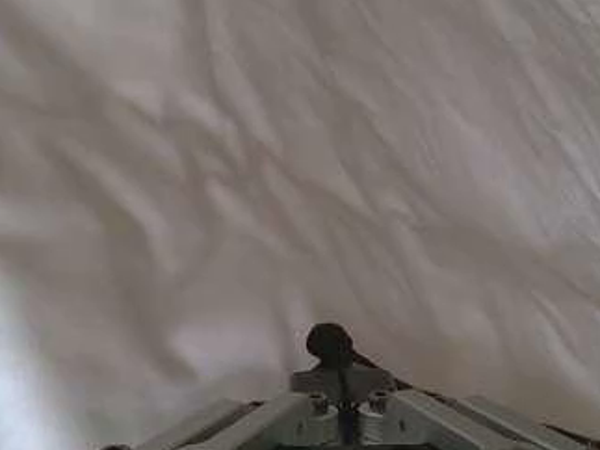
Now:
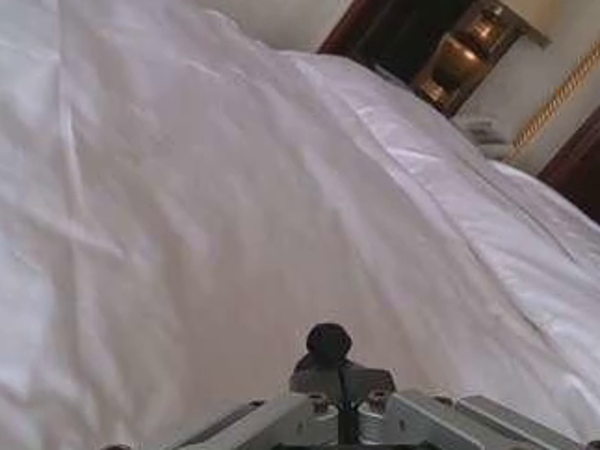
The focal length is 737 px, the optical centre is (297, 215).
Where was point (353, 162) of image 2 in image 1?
out of view
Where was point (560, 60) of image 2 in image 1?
out of view
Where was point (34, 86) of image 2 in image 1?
out of view
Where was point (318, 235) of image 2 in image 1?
out of view
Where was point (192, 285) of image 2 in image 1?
[330, 26]
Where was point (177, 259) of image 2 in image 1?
out of view
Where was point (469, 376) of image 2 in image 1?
out of view
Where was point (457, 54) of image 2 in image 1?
out of view
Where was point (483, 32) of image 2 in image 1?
out of view
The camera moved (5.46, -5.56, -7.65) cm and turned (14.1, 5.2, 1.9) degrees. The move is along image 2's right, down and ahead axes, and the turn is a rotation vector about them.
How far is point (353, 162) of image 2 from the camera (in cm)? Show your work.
In image 1: out of view, so can't triangulate
Depth ~ 111.5 cm
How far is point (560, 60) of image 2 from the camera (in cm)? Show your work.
In image 1: out of view, so can't triangulate
Depth ~ 260.2 cm
